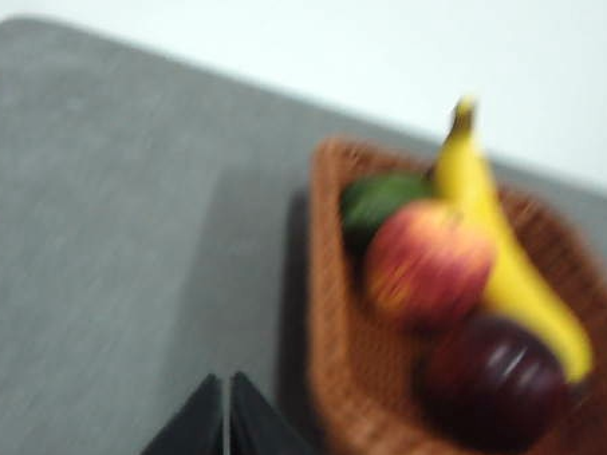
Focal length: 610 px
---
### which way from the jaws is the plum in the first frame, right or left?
right

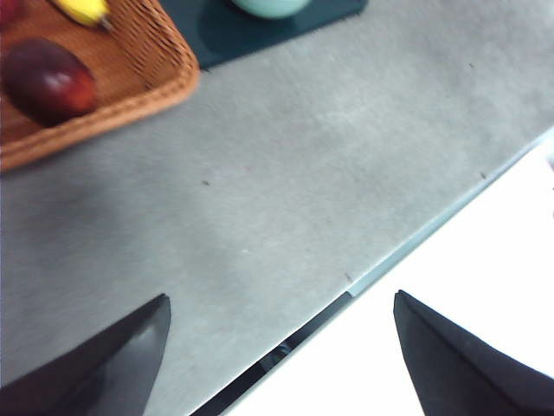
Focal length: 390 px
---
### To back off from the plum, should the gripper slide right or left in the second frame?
right

